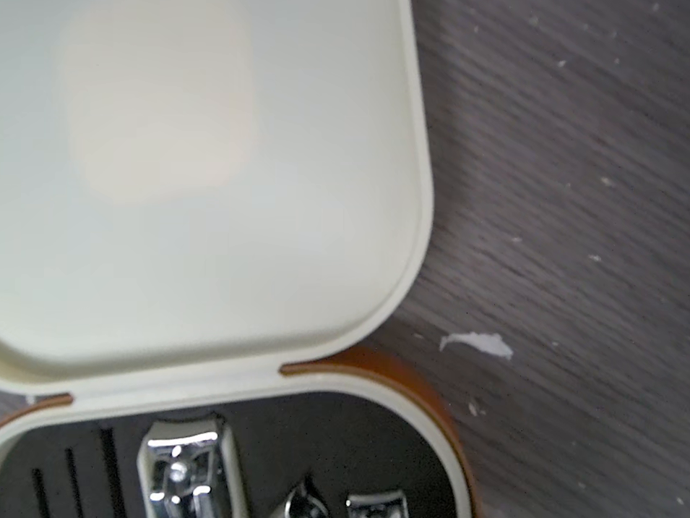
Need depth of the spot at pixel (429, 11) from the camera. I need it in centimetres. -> About 9.9 cm.
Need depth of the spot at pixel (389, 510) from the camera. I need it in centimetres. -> About 9.5 cm.
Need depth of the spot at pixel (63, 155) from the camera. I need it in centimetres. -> About 11.0 cm.
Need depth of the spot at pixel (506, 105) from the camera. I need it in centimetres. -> About 9.8 cm.
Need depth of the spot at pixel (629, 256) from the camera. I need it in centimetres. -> About 9.7 cm.
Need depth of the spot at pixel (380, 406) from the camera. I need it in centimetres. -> About 9.3 cm.
